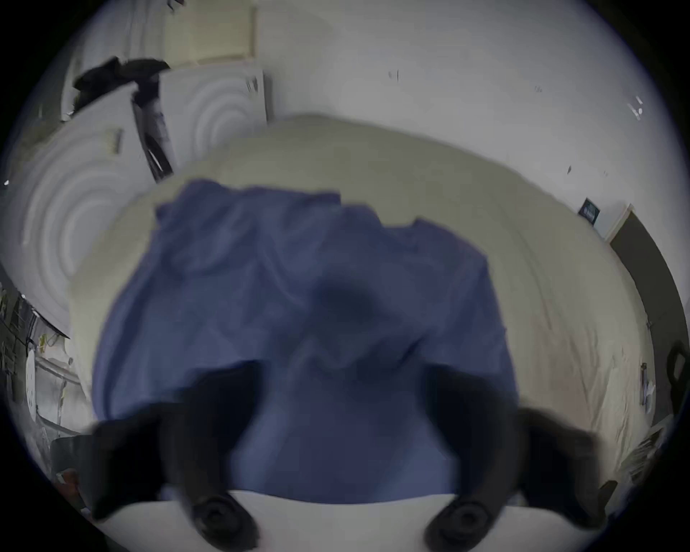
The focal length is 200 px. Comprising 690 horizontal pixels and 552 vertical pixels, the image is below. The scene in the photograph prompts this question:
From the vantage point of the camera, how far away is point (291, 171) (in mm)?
333

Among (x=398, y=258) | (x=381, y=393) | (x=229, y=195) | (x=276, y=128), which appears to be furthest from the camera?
(x=276, y=128)

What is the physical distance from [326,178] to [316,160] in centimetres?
9.1

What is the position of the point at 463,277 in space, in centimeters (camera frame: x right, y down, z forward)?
(12.8, 0.1, 19.8)

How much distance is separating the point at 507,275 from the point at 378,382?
219 millimetres

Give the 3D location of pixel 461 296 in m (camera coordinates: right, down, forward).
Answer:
(0.117, 0.020, 0.184)

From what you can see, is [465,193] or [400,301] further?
[465,193]

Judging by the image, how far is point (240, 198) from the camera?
0.809 ft

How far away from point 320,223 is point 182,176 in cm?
42.1

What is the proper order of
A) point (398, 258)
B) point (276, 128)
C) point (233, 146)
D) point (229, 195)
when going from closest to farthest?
point (398, 258)
point (229, 195)
point (233, 146)
point (276, 128)

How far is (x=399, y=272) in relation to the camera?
0.191 metres

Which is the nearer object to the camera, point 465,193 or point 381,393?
point 381,393

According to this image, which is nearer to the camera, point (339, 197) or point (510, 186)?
point (339, 197)

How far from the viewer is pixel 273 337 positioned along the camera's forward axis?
155mm

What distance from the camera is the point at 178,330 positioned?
0.151 m

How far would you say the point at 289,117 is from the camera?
0.698 m

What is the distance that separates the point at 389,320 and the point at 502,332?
0.126m

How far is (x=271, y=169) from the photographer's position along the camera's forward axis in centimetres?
33.7

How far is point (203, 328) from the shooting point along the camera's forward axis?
0.516ft

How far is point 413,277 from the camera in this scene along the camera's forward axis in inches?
7.44

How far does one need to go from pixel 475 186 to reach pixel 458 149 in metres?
0.412

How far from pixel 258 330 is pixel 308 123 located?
767 mm

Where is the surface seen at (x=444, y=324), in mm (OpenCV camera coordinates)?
(88, 43, 166)
